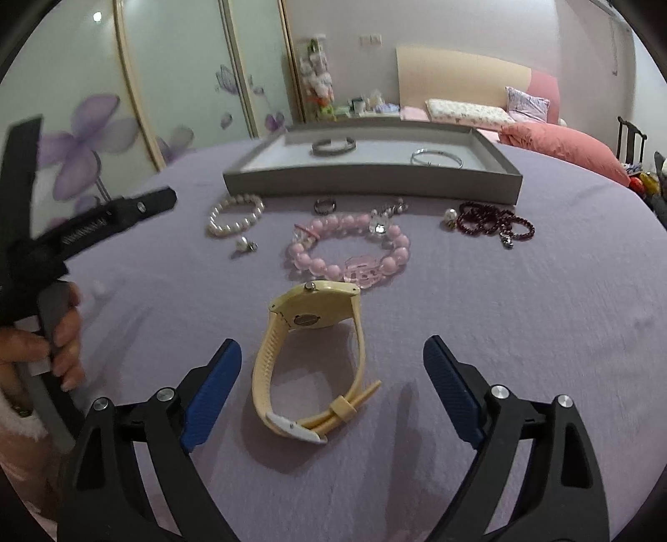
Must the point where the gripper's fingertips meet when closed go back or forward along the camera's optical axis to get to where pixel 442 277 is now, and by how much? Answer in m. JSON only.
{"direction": "forward", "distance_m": 0.033}

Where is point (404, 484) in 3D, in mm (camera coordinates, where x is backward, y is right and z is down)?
(-81, 32, 94)

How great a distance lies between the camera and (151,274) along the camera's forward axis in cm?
20.8

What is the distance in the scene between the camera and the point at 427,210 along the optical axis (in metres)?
0.219

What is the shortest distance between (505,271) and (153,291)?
0.950 ft

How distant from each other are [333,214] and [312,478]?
0.204 meters

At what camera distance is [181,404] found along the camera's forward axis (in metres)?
0.064

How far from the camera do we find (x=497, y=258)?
167 mm

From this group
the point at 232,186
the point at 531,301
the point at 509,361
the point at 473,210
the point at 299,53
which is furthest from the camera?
the point at 299,53

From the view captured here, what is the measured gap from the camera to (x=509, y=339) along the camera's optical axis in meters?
0.122

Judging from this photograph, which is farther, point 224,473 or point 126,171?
point 126,171

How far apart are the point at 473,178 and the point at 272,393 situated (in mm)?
237

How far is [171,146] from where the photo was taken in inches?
33.95

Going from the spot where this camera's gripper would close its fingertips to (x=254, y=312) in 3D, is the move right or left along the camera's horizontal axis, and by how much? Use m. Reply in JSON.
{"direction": "left", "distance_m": 0.052}

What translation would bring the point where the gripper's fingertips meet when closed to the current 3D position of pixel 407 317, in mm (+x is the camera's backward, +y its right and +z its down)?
(-16, 43, -9)

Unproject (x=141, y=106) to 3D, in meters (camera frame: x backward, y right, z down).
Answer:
(-0.601, -0.708, -0.610)

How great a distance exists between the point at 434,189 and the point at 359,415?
205mm

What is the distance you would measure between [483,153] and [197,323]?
0.387 m

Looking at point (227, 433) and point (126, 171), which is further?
point (126, 171)

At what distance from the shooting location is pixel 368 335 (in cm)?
14.0

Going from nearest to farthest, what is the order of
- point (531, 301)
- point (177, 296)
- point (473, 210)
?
point (531, 301) < point (177, 296) < point (473, 210)

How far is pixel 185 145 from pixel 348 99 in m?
1.525

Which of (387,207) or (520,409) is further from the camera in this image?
(387,207)

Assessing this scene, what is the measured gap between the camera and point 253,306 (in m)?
0.166

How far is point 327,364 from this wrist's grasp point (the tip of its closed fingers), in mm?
14

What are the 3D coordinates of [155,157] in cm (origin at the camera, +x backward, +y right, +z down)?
(-74.5, -68.2, -43.6)

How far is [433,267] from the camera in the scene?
17.0 cm
